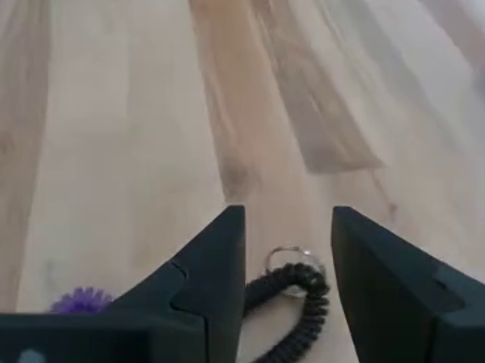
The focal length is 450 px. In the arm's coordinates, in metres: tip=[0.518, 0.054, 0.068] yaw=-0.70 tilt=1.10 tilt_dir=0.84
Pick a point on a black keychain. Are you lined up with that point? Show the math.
Black keychain: pixel (280, 302)
Where the gripper would land if lowered straight down: (259, 336)
Offset right in the picture ≈ 0.008 m
Offset up in the picture ≈ 0.013 m
Picture right, in the arm's axes = (cos(yaw), sin(yaw)) = (cos(-0.70), sin(-0.70)) = (0.765, -0.644)
Picture up, in the arm's axes = (-sin(yaw), cos(yaw)) = (0.644, 0.765)
Move = offset right * picture right + offset up * picture up = 0.008 * (0.765, -0.644) + 0.013 * (0.644, 0.765) = (0.014, 0.005) m
Target = tip + move = (0.518, 0.054) + (0.014, 0.005) = (0.532, 0.059) m
Distance to move = sqrt(0.014^2 + 0.005^2) = 0.015 m
Lined up (within 0.02 m)? 0.015 < 0.02, so yes
